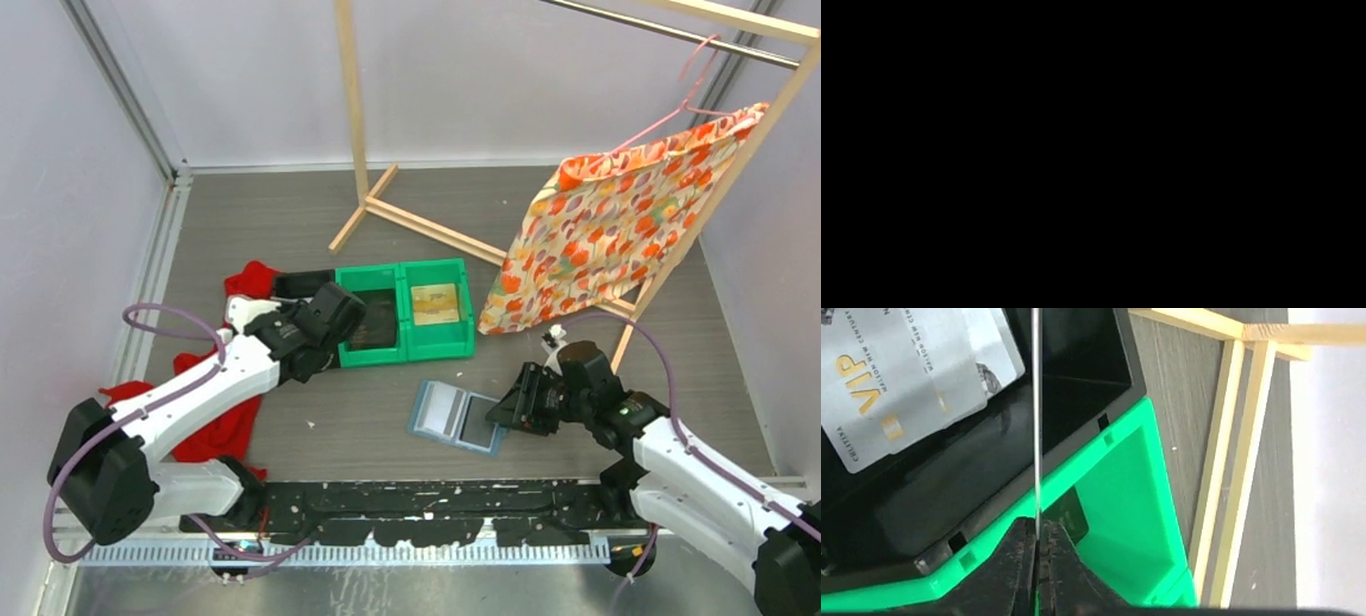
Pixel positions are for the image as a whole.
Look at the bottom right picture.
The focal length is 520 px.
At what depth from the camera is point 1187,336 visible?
16.12 inches

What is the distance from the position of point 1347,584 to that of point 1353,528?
0.295 feet

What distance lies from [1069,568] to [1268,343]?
0.367 m

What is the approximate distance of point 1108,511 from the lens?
0.308 meters

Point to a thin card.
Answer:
(1038, 365)

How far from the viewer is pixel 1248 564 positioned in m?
0.574

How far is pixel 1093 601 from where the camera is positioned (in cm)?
8.9

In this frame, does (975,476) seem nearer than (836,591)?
No

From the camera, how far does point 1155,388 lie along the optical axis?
15.39 inches

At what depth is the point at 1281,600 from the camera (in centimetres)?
67.1

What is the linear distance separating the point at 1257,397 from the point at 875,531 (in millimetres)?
326

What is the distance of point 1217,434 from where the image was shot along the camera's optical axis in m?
0.448

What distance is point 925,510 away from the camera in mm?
204

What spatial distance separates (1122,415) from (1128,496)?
5.8 centimetres

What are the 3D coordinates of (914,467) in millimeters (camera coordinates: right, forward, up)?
(-85, 237, -2)

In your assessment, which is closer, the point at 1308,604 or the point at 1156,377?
the point at 1156,377

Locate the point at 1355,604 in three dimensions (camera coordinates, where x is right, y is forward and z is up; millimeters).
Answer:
(334, 685, -183)

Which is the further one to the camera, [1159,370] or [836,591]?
[1159,370]
